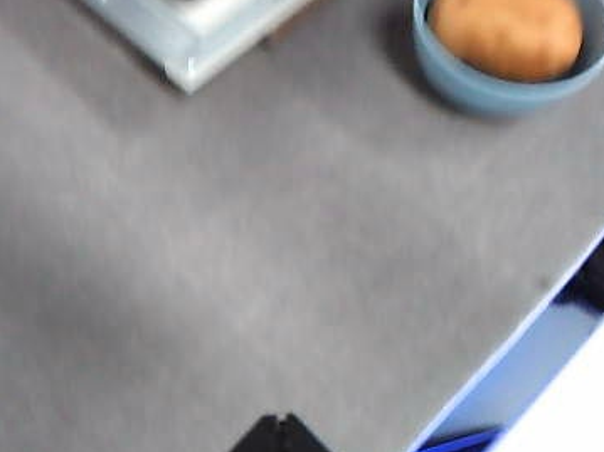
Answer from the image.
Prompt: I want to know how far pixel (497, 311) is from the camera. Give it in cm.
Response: 43.8 centimeters.

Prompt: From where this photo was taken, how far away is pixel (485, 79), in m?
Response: It's 0.496 meters away.

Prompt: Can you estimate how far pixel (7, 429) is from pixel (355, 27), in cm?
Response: About 33.2 centimeters, straight-line.

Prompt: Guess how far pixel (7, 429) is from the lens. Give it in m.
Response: Depth: 0.385 meters.

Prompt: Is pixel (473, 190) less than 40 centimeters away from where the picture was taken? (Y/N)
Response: N

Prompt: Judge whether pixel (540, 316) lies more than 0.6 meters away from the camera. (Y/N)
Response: N

